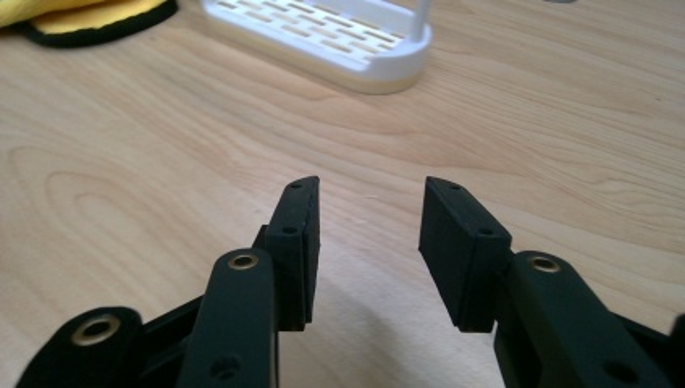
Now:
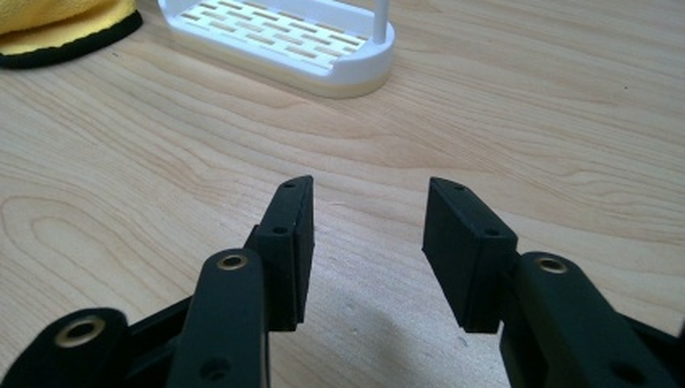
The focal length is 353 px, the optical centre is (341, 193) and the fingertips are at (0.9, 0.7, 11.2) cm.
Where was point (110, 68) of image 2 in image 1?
[148, 52]
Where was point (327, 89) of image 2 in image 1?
[361, 84]
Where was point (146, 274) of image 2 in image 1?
[185, 253]
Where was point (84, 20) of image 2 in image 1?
[123, 3]
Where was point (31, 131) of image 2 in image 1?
[72, 109]
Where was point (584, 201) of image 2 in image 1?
[614, 209]
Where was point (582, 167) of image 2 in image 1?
[613, 176]
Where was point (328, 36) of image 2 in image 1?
[363, 32]
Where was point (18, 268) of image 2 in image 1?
[63, 241]
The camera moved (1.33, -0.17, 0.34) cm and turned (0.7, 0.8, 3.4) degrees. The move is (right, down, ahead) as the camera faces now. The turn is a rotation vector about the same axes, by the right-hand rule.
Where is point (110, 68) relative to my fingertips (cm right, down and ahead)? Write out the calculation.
Same point in image 1: (148, 52)
Lens distortion: small
Corrected for the turn = (148, 52) rotated by (-0.7, -0.8, -3.4) degrees = (135, 68)
Shift in x = 135 - 110 = 25 px
Pixels from centre = 135 - 341 = -206 px
Depth = (focal length · move right - pixels from centre · move ahead) / shift = (353 · 1.33 - (-206) · 0.34) / 25 = (469.49 - (-70.04)) / 25 = 539.53 / 25 = 21.6 cm
Right of the camera ≈ -14.3 cm
Down from the camera ≈ -7.7 cm
From the fingertips = (right, down, depth) - fingertips = (-14.3, -7.7, 21.6) - (0.9, 0.7, 11.2) = (-15.2, -8.4, 10.4) cm
Would closing now pinch that exact spot? no
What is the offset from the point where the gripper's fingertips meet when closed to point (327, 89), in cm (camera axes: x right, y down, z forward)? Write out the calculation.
Same point in image 1: (361, 84)
Lens distortion: small
Corrected for the turn = (361, 84) rotated by (-0.7, -0.8, -3.4) degrees = (350, 88)
Shift in x = 350 - 327 = 23 px
Pixels from centre = 350 - 341 = 9 px
Depth = (focal length · move right - pixels from centre · move ahead) / shift = (353 · 1.33 - 9 · 0.34) / 23 = (469.49 - 3.06) / 23 = 466.43 / 23 = 20.3 cm
Right of the camera = (x - centre x) · depth / focal length = (327 - 341) · 20.3 / 353 = -0.8 cm
Down from the camera = (y - centre y) · depth / focal length = (89 - 193) · 20.3 / 353 = -6.0 cm
From the fingertips = (right, down, depth) - fingertips = (-0.8, -6.0, 20.3) - (0.9, 0.7, 11.2) = (-1.7, -6.7, 9.1) cm
Would closing now pinch that exact spot? no
